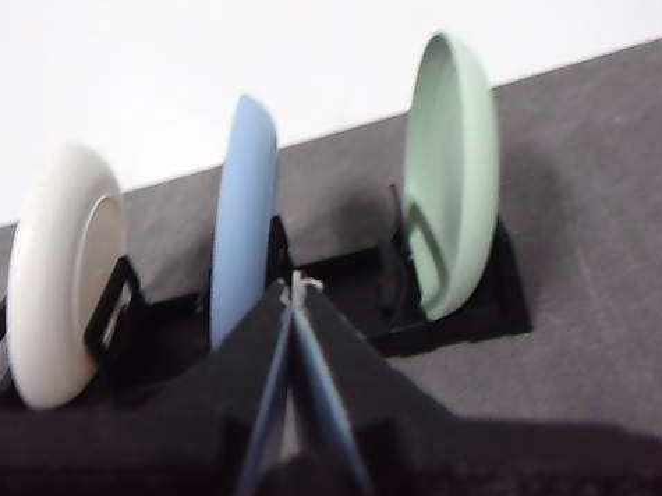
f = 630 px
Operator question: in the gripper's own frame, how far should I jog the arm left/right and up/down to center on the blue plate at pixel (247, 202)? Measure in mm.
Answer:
32 millimetres left; 79 millimetres down
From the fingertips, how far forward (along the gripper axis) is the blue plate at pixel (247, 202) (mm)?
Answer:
237 millimetres
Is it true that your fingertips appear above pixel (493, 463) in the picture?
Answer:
yes
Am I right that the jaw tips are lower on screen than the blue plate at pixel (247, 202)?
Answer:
yes
